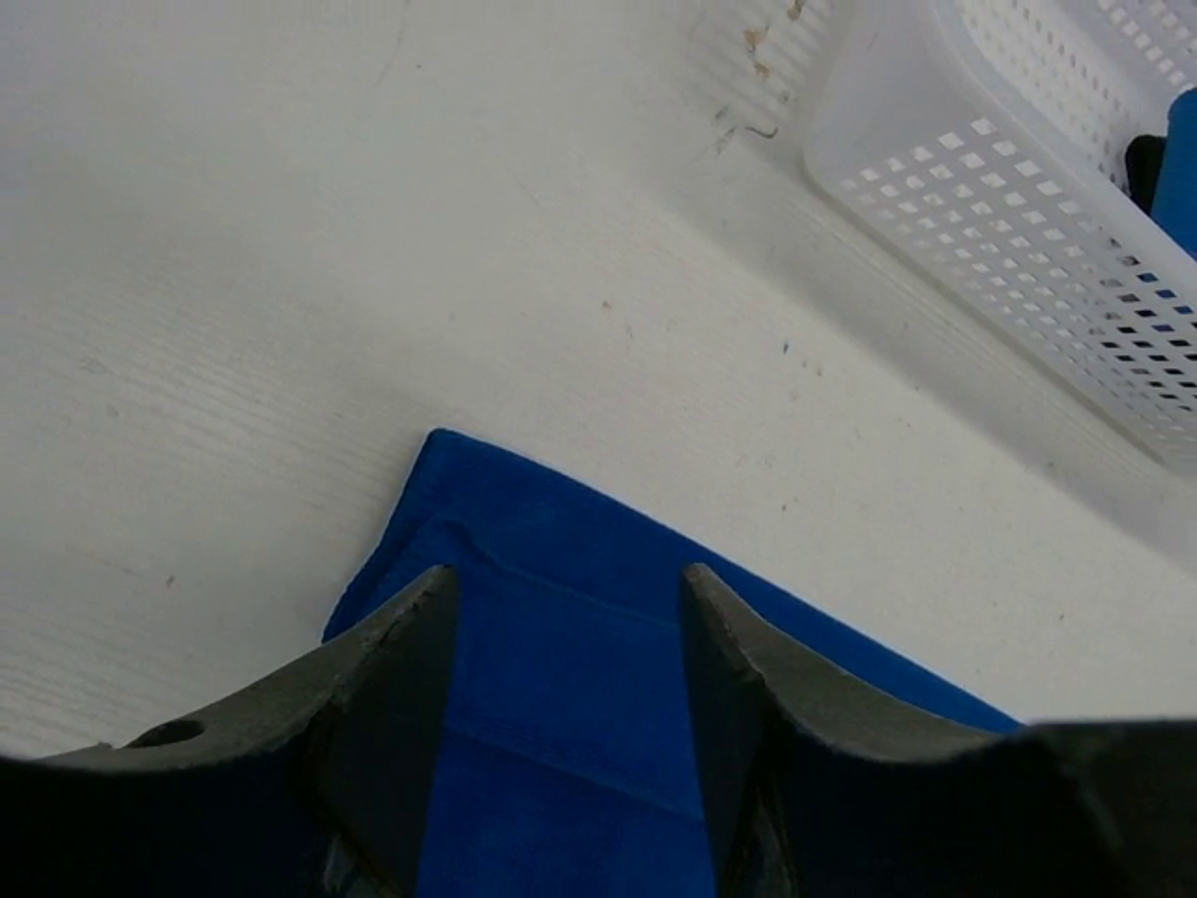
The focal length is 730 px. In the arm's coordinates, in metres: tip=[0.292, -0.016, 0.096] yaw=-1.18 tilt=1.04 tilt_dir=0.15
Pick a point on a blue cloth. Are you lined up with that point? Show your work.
Blue cloth: at (567, 781)
Spot straight below the gripper: (475, 572)
Error right in the image ≈ 0.031 m
Error up in the image ≈ -0.064 m
Image right, in the arm's axes = (cos(yaw), sin(yaw)) = (cos(-1.18), sin(-1.18)) = (0.381, -0.925)
Image up, in the arm's axes = (-sin(yaw), cos(yaw)) = (0.925, 0.381)
Move = error right · image right + error up · image up = 0.031 · (0.381, -0.925) + (-0.064) · (0.925, 0.381) = (-0.047, -0.053) m
Target = tip + move = (0.292, -0.016) + (-0.047, -0.053) = (0.245, -0.069) m
Distance to move = √((-0.047)² + (-0.053)²) = 0.071 m
Lined up (within 0.02 m)? 0.071 ≥ 0.02, so no
